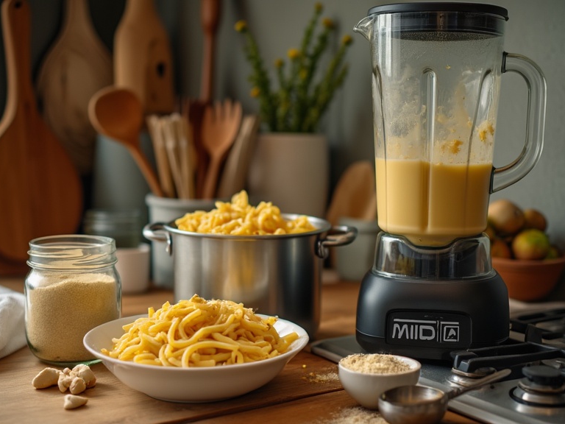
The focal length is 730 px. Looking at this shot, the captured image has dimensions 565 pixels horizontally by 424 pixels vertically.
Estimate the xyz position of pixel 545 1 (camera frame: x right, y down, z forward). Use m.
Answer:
(0.44, -0.35, 1.21)

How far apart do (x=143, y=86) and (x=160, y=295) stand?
629 millimetres

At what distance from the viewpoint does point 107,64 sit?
6.23 ft

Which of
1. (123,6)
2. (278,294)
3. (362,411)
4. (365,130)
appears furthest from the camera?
(123,6)

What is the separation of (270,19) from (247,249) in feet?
3.09

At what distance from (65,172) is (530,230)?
42.4 inches

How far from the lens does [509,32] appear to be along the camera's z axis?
4.21ft

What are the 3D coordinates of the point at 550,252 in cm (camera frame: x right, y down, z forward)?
(44, 7, 119)

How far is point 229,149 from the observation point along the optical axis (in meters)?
1.56

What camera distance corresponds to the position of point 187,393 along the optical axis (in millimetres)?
786

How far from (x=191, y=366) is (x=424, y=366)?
0.99 ft

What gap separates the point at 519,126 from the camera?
1.28 m

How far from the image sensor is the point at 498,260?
1.19 m

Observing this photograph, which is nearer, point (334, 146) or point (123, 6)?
point (334, 146)

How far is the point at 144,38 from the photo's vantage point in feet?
6.03

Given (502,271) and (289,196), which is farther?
(289,196)

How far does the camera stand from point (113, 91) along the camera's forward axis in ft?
5.10

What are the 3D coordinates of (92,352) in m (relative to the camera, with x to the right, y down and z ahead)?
(-0.21, 0.16, 0.82)

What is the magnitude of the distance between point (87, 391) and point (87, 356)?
0.11 metres

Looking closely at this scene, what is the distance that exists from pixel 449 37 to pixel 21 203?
1.12m

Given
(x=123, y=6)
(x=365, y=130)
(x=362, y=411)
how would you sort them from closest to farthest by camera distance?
1. (x=362, y=411)
2. (x=365, y=130)
3. (x=123, y=6)

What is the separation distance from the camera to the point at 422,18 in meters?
0.88

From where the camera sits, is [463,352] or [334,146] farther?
[334,146]
